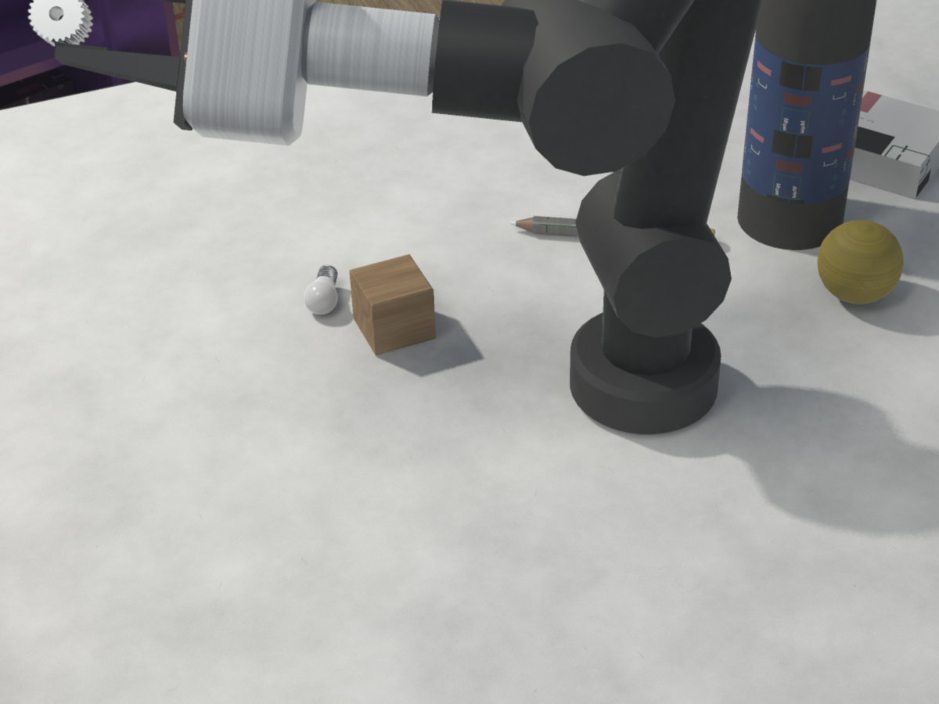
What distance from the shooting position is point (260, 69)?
2.578 ft

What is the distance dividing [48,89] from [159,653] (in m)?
1.95

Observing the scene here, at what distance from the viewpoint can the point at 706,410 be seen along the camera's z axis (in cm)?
104.1

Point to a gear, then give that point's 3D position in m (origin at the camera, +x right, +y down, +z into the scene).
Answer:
(64, 27), at (-0.196, -0.157, 0.805)

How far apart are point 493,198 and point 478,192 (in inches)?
0.53

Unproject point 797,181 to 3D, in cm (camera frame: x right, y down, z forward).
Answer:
(22.6, -11.8, 114.2)

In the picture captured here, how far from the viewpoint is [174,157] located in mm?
1289

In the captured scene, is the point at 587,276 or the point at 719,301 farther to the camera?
the point at 587,276

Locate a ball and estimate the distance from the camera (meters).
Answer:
(860,262), 1.092 meters

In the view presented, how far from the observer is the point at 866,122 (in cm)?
125.2

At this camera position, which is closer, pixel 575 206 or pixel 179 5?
pixel 575 206

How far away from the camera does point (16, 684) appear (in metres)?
0.89

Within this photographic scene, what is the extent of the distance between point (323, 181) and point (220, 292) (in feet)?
0.49

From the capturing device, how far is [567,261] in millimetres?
1175

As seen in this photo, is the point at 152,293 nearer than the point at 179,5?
Yes

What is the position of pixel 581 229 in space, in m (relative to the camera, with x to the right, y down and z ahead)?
(0.068, -0.075, 1.011)

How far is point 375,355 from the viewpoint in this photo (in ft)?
3.60

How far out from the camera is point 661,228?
954 mm

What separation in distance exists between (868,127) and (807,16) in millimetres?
206
